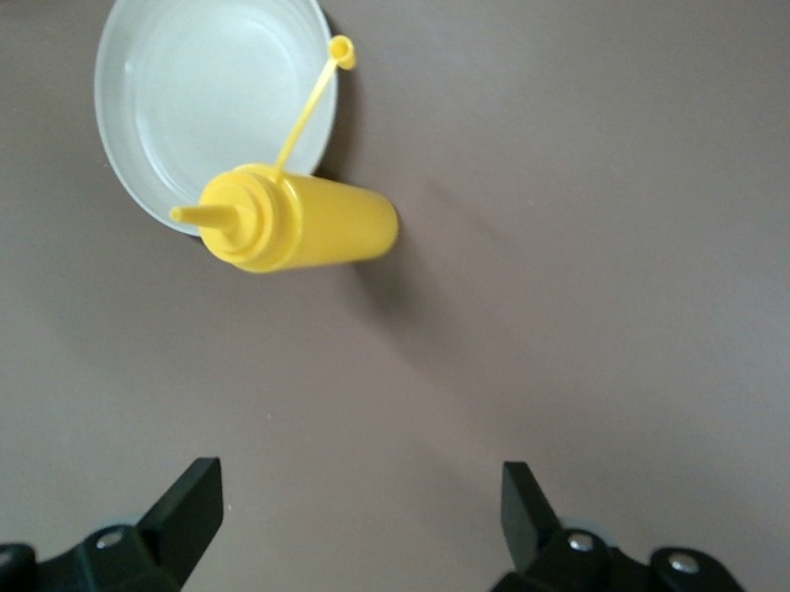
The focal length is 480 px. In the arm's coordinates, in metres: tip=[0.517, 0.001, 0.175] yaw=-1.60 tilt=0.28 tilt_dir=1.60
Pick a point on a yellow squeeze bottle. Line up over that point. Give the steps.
Yellow squeeze bottle: pixel (267, 218)
Spot straight below the gripper: (449, 351)
Gap right in the picture: about -0.050 m
Gap up in the picture: about 0.088 m
Picture right, in the arm's axes = (cos(yaw), sin(yaw)) = (cos(-1.60), sin(-1.60)) = (-0.029, -1.000)
Picture up, in the arm's axes = (-sin(yaw), cos(yaw)) = (1.000, -0.029)
Move = gap right * picture right + gap up * picture up = -0.050 * (-0.029, -1.000) + 0.088 * (1.000, -0.029) = (0.089, 0.047) m
New position = tip + move = (0.517, 0.001) + (0.089, 0.047) = (0.606, 0.048) m
Length of the move = sqrt(0.089^2 + 0.047^2) = 0.101 m
Lined up already (within 0.02 m)? 0.101 >= 0.02, so no
